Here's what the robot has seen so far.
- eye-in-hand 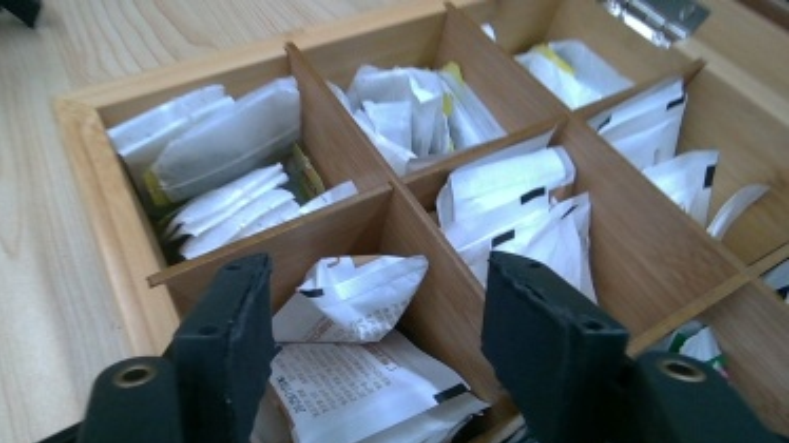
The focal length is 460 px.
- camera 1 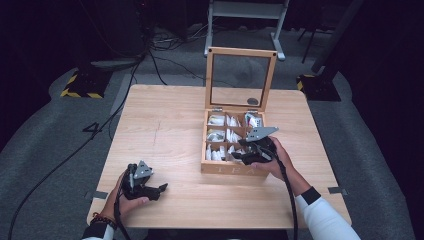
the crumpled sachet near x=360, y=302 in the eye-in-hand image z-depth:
131 millimetres
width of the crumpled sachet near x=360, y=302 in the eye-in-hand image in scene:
35 millimetres
